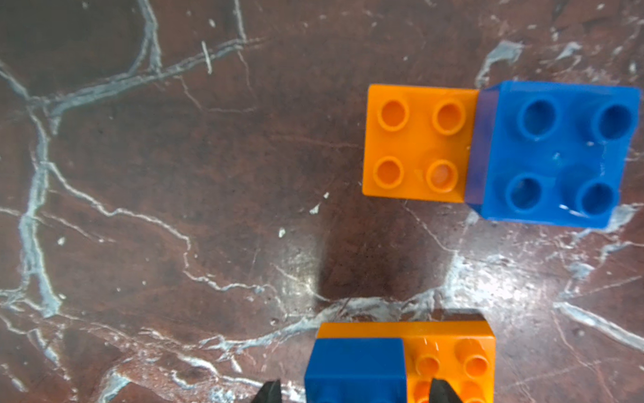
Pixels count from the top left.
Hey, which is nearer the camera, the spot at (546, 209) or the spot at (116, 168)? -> Pretty sure it's the spot at (546, 209).
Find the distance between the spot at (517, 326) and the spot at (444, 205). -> They're about 5.2 centimeters apart.
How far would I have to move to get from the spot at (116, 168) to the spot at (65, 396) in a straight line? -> 10.7 centimeters or so.
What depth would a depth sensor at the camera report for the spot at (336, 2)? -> Close to 10.2 centimeters.
